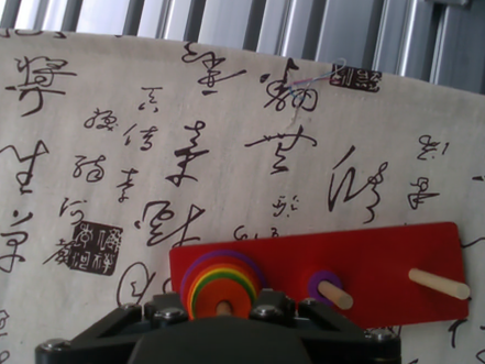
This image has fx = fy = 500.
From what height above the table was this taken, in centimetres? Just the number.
31.7
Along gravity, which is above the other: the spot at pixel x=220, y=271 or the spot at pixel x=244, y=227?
spot at pixel x=220, y=271
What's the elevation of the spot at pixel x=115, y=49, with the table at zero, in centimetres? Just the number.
1.6
